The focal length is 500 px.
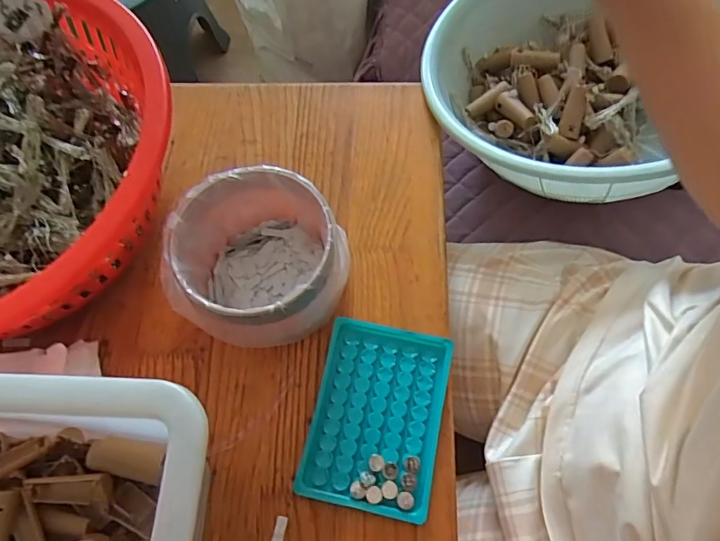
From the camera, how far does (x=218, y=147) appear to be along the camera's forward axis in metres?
0.48

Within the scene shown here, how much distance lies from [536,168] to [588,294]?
115 mm

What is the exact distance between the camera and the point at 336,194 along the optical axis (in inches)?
17.89

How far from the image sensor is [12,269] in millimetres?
357

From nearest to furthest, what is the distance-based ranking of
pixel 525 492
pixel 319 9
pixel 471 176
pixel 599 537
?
pixel 599 537, pixel 525 492, pixel 471 176, pixel 319 9

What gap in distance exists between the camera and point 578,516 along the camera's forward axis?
13.39 inches

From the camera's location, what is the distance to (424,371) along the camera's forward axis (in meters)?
0.38

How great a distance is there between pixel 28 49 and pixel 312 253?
0.31 metres

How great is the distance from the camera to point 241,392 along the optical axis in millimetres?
387

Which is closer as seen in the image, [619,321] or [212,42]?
[619,321]

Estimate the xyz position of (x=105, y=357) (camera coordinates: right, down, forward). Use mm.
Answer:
(-206, 70, 403)

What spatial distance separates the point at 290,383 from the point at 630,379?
24.5cm

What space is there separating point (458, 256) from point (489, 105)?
0.17 m

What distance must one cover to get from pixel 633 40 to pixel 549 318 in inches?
8.30

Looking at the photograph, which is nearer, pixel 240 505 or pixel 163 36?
pixel 240 505

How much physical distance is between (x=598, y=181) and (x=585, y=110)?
0.415 feet

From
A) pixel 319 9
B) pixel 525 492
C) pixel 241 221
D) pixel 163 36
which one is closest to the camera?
pixel 525 492

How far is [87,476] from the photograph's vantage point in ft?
0.99

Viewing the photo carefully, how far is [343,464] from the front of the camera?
0.36m

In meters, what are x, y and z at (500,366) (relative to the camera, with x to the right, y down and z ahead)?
(0.117, 0.080, 0.412)

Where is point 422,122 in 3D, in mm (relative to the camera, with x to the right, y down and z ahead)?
(61, -143, 479)

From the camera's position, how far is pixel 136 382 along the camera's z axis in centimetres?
26.7

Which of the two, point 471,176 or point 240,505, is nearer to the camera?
point 240,505
